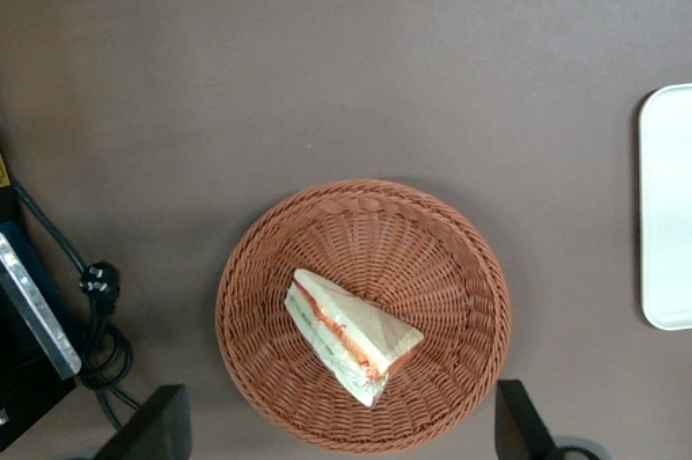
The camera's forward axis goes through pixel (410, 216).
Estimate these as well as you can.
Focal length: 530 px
Query: Relative to the camera, what is the 3D location of the sandwich? Give three values in meters along the axes x forward, y left, z up.
Result: (0.476, 0.054, -0.110)
